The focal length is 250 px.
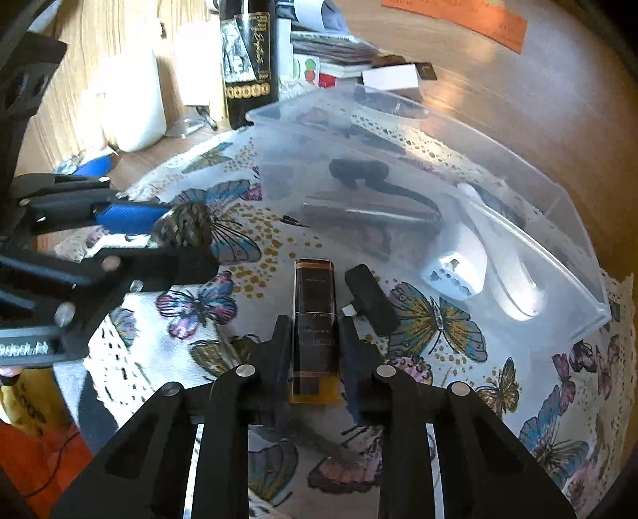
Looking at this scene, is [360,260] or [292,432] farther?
[360,260]

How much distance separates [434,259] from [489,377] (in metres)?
0.08

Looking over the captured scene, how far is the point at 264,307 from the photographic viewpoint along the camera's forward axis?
0.13m

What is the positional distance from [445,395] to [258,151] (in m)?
0.16

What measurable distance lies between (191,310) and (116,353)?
0.187ft

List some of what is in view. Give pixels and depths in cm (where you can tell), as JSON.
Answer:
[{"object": "white plug adapter", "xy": [454, 272], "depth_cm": 12.4}, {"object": "white container", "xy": [135, 104], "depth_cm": 21.1}, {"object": "small black cap", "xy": [370, 300], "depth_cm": 13.5}, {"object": "dark rectangular perfume bottle", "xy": [315, 319], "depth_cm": 11.5}, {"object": "clear plastic box", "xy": [458, 168]}]

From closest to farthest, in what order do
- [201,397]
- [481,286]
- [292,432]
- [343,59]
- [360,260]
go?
[201,397] < [292,432] < [481,286] < [360,260] < [343,59]

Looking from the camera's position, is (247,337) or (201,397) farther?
(247,337)

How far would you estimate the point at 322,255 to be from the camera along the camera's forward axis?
0.505 feet

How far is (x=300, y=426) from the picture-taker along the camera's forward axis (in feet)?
0.32

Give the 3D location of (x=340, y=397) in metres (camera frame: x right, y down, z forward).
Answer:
(0.012, 0.060, 0.099)

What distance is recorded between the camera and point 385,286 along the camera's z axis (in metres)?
0.14

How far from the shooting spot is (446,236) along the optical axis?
0.366 ft

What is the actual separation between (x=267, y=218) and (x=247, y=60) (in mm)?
205

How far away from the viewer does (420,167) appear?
0.24 meters

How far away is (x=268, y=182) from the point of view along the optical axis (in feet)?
0.54

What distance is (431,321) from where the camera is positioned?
13.0 centimetres

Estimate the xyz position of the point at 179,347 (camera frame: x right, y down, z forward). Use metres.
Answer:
(-0.072, 0.044, 0.113)
